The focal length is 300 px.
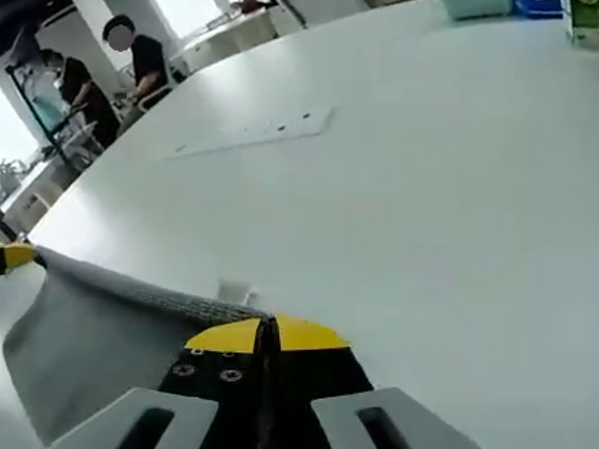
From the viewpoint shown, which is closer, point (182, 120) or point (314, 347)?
point (314, 347)

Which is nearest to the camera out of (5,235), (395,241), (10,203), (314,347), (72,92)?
(314,347)

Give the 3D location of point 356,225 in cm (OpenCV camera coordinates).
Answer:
(3.9, 0.1, 20.7)

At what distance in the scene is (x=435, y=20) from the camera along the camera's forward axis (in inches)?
16.74

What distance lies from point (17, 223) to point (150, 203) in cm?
206.3

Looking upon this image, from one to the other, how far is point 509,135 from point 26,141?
4.915 metres

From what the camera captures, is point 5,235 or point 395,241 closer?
point 395,241

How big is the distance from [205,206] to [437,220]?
221 mm

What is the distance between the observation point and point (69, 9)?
288.2 cm

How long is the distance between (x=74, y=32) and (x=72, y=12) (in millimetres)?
410

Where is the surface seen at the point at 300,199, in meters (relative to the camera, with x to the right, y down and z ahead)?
(0.001, -0.021, 0.249)

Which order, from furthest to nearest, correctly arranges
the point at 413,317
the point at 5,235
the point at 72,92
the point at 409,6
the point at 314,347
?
the point at 72,92 > the point at 5,235 > the point at 409,6 > the point at 413,317 > the point at 314,347

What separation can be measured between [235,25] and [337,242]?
126.79 inches

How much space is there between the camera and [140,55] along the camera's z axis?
1779 millimetres

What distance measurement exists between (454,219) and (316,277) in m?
0.095

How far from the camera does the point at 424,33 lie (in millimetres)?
399

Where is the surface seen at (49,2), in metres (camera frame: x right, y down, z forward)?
(-3.557, -3.126, 2.344)

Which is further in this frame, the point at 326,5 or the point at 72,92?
the point at 72,92

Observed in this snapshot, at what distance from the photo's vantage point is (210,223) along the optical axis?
276 millimetres

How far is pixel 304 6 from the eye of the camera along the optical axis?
0.960 m

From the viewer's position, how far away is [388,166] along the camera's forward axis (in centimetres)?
23.3

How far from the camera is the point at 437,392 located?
11.5 centimetres

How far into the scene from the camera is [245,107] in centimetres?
46.6
